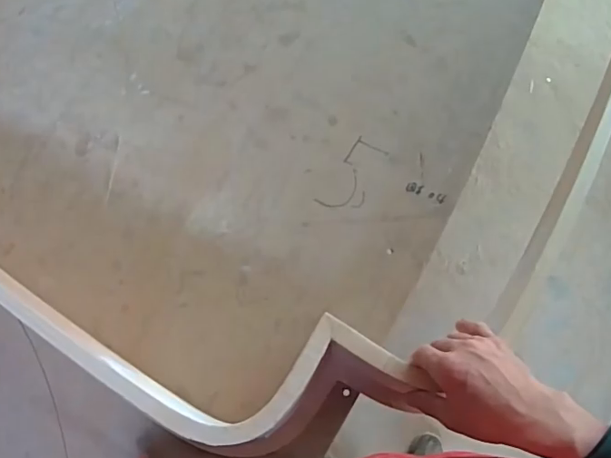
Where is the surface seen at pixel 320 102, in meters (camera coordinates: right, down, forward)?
(0.021, -0.171, 0.742)

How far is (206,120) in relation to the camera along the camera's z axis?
73.8cm

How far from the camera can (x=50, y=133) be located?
74.8 cm

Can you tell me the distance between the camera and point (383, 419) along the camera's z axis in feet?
4.363

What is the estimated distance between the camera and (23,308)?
53.9cm

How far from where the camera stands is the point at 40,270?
2.235ft

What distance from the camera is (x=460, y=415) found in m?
0.443

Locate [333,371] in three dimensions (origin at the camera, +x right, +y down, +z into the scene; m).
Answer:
(0.032, 0.162, 0.623)

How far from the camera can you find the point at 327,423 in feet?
1.973

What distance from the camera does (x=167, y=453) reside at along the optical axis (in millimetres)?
589

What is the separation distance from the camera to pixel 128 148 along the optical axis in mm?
726

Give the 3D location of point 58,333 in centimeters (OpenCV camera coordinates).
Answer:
(-25.2, 10.2, 52.5)
